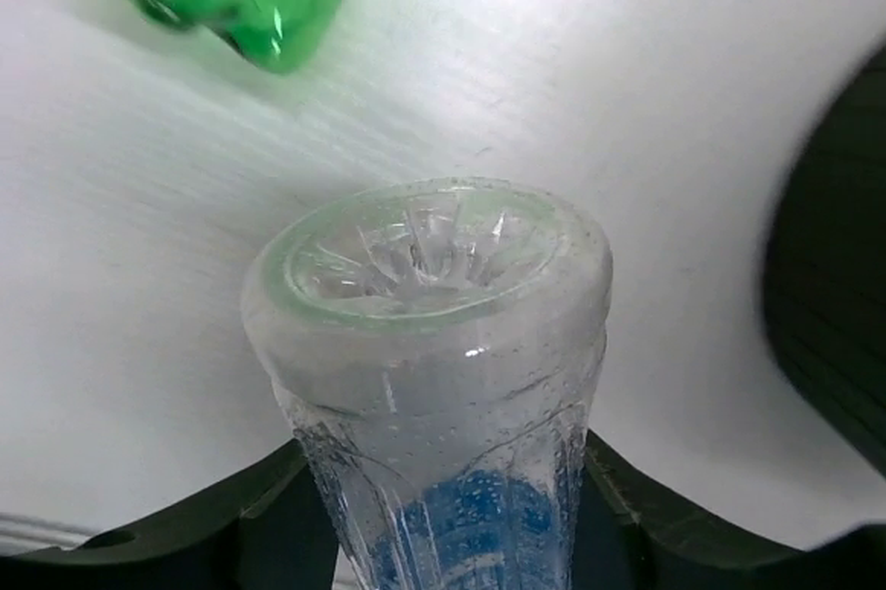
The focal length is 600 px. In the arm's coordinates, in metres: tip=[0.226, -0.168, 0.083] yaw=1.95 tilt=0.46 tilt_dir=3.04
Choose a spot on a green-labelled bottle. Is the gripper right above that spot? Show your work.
Green-labelled bottle: at (276, 31)
Spot straight below the gripper: (415, 313)
Offset right in the picture ≈ -0.031 m
Offset up in the picture ≈ 0.089 m
Picture right, in the arm's axes = (cos(yaw), sin(yaw)) = (cos(1.95), sin(1.95)) = (-0.370, 0.929)
Picture up, in the arm's axes = (-sin(yaw), cos(yaw)) = (-0.929, -0.370)
Move = offset right × picture right + offset up × picture up = -0.031 × (-0.370, 0.929) + 0.089 × (-0.929, -0.370) = (-0.071, -0.062) m
Target = tip + move = (0.226, -0.168) + (-0.071, -0.062) = (0.155, -0.230) m
Distance to move = √((-0.071)² + (-0.062)²) = 0.094 m
Lined up (within 0.02 m)? 0.094 ≥ 0.02, so no
